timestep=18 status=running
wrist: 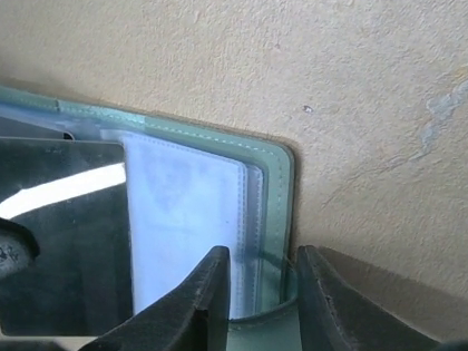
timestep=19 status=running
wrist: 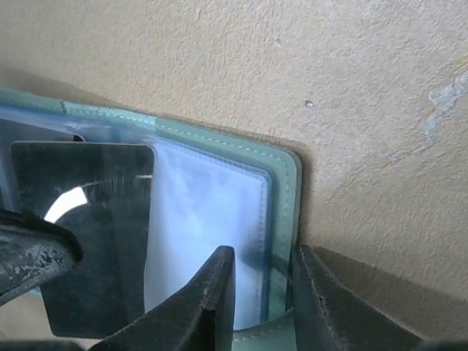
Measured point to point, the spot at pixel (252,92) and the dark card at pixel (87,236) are 9.6 cm apart.
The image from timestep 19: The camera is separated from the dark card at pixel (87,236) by 19.6 cm.
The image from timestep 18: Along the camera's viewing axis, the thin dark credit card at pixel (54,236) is 18.9 cm out.
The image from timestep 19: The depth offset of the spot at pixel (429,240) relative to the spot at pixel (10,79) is -9.8 cm.
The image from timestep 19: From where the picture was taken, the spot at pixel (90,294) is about 20.3 cm away.
